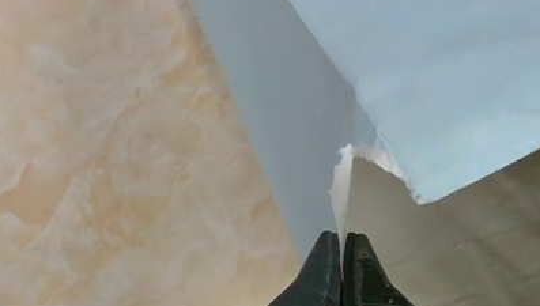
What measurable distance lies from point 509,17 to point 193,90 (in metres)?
0.25

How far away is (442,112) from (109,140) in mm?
262

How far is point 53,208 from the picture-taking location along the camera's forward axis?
33.3 centimetres

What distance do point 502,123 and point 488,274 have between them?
153mm

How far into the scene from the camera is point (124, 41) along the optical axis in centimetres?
35.0

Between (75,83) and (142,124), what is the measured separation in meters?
0.04

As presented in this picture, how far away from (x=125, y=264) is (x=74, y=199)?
45 millimetres

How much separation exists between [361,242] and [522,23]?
0.197 feet

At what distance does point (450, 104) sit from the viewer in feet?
0.36

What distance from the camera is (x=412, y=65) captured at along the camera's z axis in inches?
4.68

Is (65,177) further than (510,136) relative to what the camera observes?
Yes

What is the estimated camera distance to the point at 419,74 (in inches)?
4.60

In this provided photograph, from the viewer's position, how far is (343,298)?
10.2 centimetres

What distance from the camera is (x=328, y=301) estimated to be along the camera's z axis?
9.9 centimetres

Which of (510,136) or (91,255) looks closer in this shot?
(510,136)

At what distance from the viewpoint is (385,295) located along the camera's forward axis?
99mm

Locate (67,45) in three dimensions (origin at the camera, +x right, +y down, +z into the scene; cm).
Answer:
(-11.1, -6.0, 34.6)

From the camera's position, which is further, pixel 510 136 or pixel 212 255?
pixel 212 255

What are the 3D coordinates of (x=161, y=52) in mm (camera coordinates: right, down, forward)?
(-61, -58, 351)

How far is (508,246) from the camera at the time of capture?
0.24m

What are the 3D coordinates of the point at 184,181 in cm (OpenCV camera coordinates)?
(-4.7, 1.7, 34.3)
